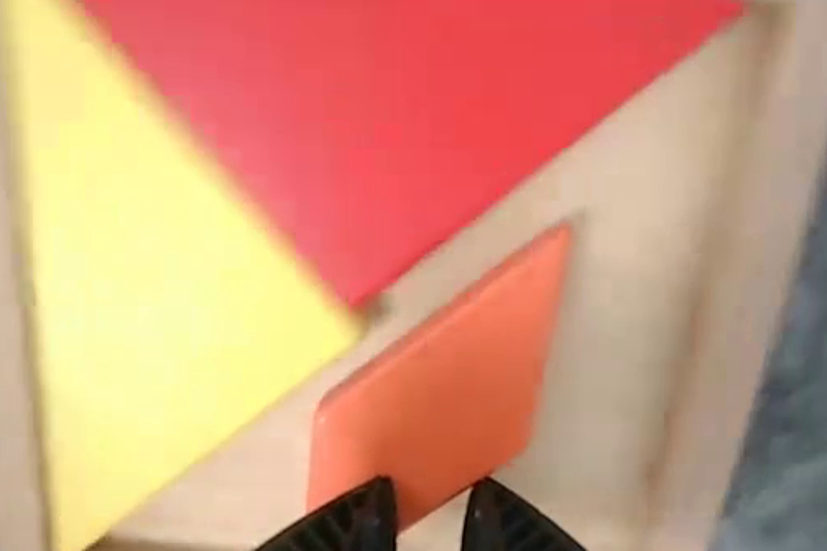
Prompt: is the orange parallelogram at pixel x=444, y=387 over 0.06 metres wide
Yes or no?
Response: No

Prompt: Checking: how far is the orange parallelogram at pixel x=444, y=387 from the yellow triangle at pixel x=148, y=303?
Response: About 0.048 metres apart.

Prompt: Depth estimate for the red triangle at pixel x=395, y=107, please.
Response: 0.102 metres from the camera.

